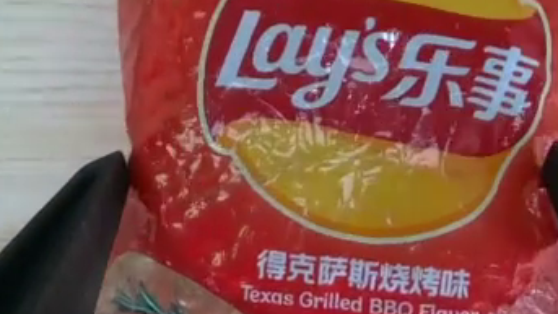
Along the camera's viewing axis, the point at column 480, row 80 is 5 inches out.
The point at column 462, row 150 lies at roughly 5 inches from the camera.
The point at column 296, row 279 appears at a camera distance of 5 inches.
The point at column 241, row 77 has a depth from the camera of 5 inches.
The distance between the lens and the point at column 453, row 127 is 5 inches.
